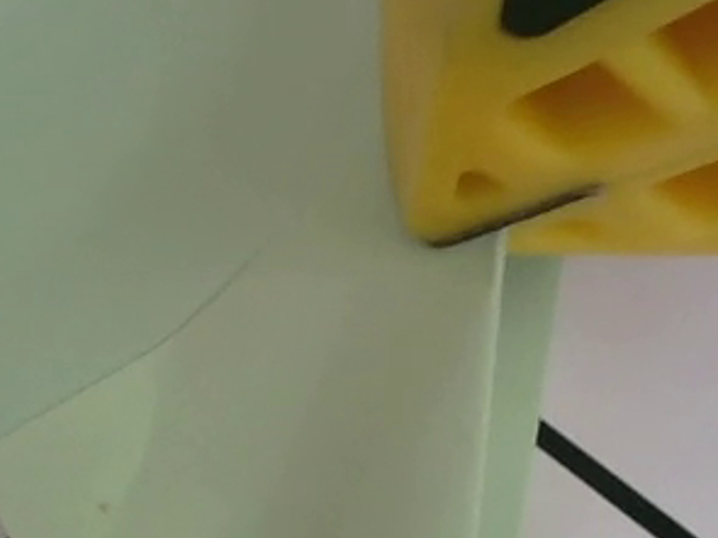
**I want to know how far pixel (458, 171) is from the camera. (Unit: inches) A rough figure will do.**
3 in

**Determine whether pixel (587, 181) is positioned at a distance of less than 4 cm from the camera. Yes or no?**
No

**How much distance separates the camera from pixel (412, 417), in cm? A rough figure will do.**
12 cm

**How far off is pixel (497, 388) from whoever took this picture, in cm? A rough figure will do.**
14 cm

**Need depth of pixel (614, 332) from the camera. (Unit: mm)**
144 mm

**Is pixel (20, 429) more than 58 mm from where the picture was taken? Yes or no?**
Yes

